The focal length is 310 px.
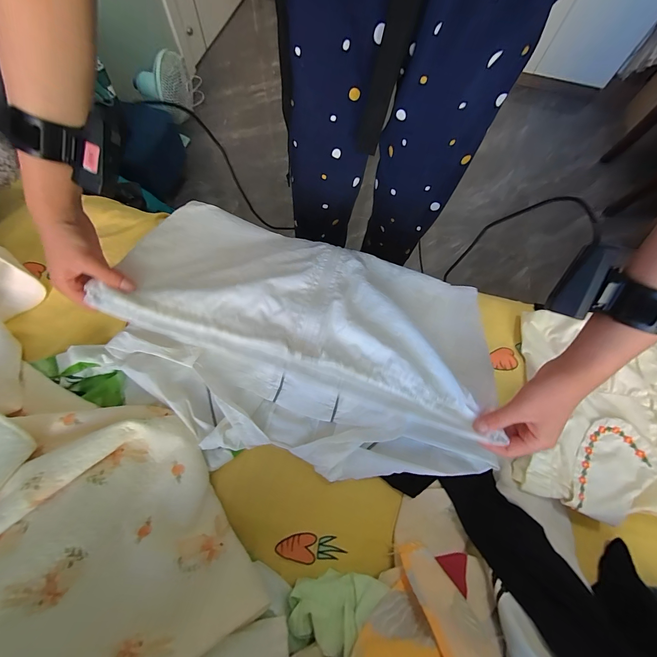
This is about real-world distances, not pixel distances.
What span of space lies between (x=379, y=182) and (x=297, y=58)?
0.26 meters

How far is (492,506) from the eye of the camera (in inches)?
15.07

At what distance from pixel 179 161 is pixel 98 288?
106.7 centimetres

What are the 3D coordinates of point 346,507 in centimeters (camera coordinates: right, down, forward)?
(2.4, 23.9, 41.1)

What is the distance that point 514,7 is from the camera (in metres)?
0.34

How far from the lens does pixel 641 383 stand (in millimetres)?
436

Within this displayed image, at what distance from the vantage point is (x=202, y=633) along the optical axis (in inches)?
11.37

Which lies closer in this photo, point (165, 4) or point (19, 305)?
point (19, 305)

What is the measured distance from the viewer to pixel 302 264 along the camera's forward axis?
1.450 feet

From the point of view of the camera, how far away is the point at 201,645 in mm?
283

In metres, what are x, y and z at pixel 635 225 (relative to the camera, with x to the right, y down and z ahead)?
(1.089, -0.365, 1.090)

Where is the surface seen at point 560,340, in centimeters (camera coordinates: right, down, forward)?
(36.7, 1.9, 48.5)

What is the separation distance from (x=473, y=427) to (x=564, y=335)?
27.2 cm

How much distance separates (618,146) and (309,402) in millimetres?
1737

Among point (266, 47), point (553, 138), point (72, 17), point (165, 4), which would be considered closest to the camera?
point (72, 17)

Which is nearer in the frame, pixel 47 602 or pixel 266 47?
pixel 47 602

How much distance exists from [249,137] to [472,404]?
58.52 inches

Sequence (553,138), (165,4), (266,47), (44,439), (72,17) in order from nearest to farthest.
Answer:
1. (72,17)
2. (44,439)
3. (165,4)
4. (553,138)
5. (266,47)

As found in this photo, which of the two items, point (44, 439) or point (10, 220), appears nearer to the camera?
point (44, 439)

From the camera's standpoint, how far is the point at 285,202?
1235 mm

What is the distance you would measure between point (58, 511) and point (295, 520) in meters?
0.26

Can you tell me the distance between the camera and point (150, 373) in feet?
1.32

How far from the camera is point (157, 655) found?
0.897ft
